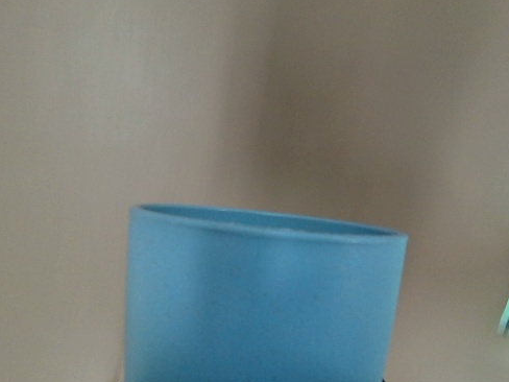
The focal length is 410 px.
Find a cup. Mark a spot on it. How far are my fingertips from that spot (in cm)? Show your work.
Where the fingertips would meet: at (260, 368), depth: about 16.4 cm
Cup: at (263, 326), depth: about 8.7 cm
Ahead = object depth - fingertip depth = 8.7 - 16.4 = -7.7 cm
Right of the fingertips: about 0.5 cm
Down from the fingertips: about -3.8 cm
Distance = sqrt(ahead^2 + right^2 + down^2) = sqrt((-7.7)^2 + 0.5^2 + (-3.8)^2) = 8.6 cm
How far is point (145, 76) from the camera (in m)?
0.40
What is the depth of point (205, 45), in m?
0.41
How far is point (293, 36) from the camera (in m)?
0.42
